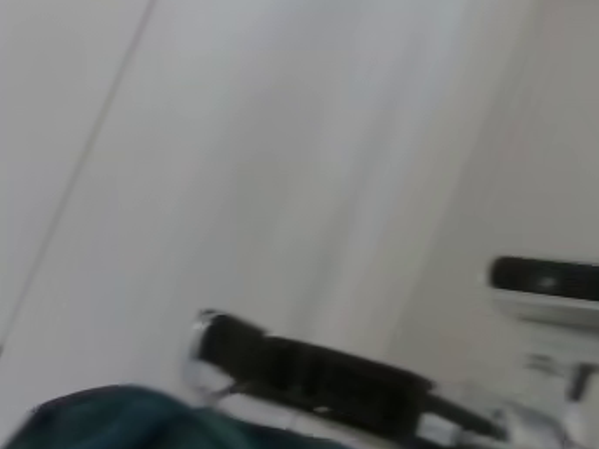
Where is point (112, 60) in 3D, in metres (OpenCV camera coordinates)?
(-0.126, -0.111, 0.710)

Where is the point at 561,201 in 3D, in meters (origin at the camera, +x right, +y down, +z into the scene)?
(0.410, -0.036, 1.716)

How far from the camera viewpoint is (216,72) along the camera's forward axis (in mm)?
846

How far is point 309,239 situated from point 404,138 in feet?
0.81

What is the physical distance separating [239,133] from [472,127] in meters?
0.78

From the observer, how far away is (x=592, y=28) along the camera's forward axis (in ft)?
5.71

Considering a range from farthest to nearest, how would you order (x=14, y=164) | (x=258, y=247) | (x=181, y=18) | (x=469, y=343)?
(x=469, y=343)
(x=258, y=247)
(x=181, y=18)
(x=14, y=164)

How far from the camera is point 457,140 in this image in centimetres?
157.0

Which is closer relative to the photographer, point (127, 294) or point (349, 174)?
point (127, 294)

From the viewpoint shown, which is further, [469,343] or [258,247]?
[469,343]

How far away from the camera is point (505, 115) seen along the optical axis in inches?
68.34

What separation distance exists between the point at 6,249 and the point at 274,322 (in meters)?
0.52

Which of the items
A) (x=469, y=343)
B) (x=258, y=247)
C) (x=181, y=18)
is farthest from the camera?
(x=469, y=343)

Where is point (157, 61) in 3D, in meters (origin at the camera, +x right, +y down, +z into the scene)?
(-0.102, -0.117, 0.759)

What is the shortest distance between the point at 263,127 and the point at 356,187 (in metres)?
0.30

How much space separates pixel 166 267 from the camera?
885 mm

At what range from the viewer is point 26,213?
682 millimetres

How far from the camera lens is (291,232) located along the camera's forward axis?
1111 millimetres

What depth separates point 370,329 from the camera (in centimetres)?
151.7

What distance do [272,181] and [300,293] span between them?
0.704 ft

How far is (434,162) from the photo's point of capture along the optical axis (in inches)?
59.37

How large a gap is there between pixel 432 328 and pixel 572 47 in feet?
1.63

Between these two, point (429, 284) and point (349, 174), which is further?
point (429, 284)
